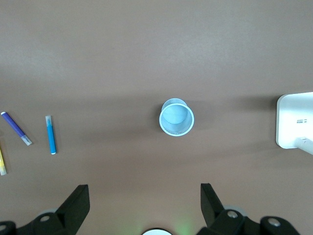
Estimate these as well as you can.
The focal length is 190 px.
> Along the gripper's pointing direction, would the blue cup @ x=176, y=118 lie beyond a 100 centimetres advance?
no
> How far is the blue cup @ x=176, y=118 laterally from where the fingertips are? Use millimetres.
About 73 millimetres to the right.
